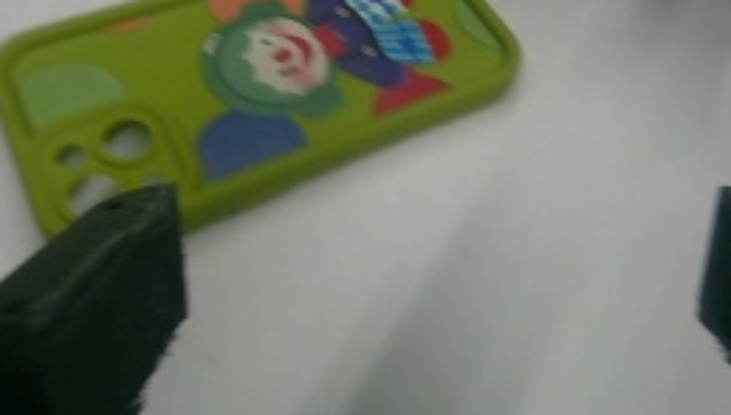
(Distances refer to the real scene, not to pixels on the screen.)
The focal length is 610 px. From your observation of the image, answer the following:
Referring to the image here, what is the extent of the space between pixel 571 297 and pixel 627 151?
2.29 inches

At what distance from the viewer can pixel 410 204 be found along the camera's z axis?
0.178 metres

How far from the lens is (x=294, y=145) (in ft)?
0.562

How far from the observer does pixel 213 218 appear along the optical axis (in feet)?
0.547

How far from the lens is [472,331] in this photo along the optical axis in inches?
6.43

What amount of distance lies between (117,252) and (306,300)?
0.092 metres

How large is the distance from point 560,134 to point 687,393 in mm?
84

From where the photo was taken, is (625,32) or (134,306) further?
(625,32)

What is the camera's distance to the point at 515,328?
6.50 inches

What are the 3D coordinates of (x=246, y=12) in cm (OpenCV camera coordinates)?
(-3.7, -6.1, 19.1)

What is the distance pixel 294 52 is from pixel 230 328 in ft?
0.276

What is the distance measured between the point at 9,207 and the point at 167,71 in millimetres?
55

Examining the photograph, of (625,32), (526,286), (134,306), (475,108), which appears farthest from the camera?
(625,32)

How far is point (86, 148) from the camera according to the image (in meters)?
0.161

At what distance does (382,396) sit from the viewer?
0.153 meters

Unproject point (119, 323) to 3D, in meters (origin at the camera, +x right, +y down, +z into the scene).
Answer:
(-0.028, 0.013, 0.073)

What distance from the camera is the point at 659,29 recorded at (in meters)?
0.224

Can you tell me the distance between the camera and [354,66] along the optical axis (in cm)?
18.7

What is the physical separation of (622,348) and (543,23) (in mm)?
118

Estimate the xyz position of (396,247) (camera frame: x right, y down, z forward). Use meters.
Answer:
(0.009, 0.011, 0.172)

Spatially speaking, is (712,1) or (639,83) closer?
(639,83)

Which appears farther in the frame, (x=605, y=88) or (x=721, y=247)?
(x=605, y=88)

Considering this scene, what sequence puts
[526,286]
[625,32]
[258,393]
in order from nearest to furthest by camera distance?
[258,393]
[526,286]
[625,32]
